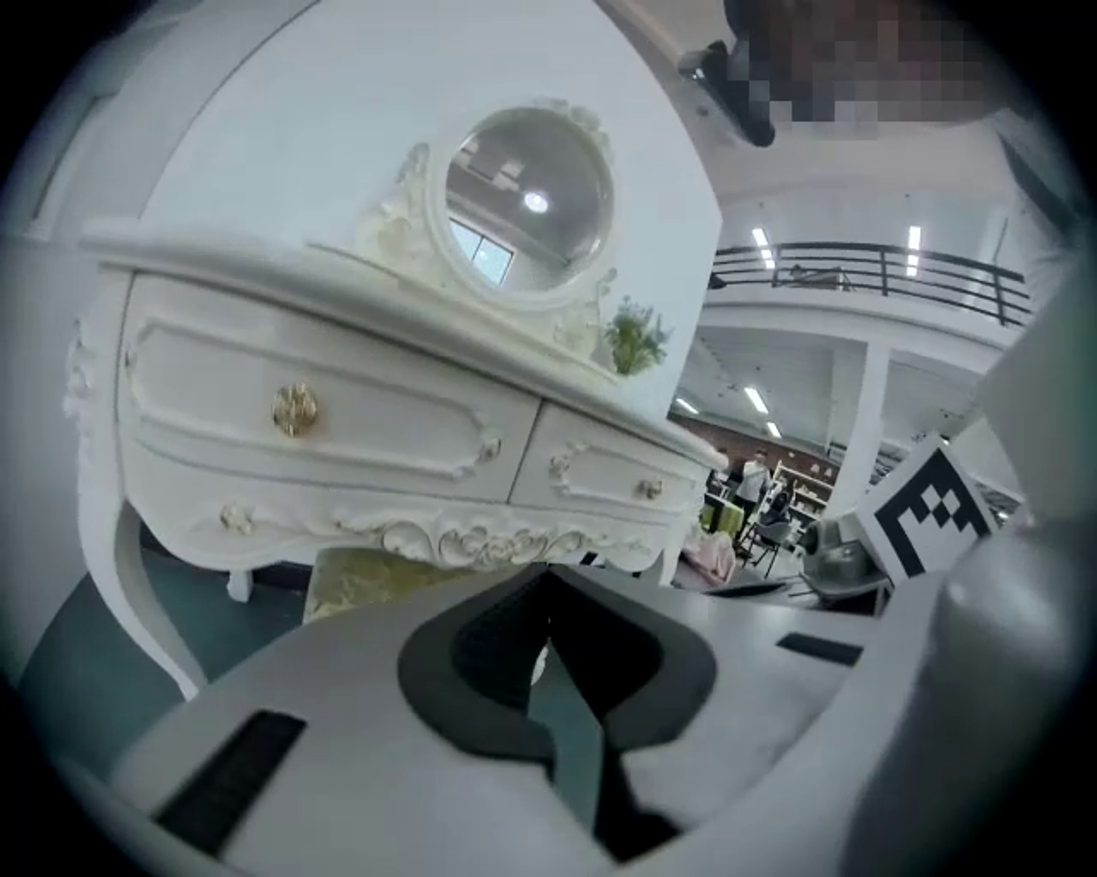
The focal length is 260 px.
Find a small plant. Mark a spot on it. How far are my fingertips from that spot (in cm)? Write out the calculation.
Where the fingertips would meet: pixel (563, 558), depth ≈ 11.0 cm
Small plant: pixel (635, 336), depth ≈ 66.6 cm
Ahead = object depth - fingertip depth = 66.6 - 11.0 = 55.6 cm
Right of the fingertips ≈ 24.0 cm
Down from the fingertips ≈ -33.9 cm
Distance = √(ahead² + right² + down²) = √(55.6² + 24.0² + (-33.9)²) = 69.4 cm
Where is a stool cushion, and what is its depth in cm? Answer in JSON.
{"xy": [369, 581], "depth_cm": 29.8}
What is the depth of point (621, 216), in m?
0.642
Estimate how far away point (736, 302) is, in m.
2.224
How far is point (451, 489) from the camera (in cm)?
23.7
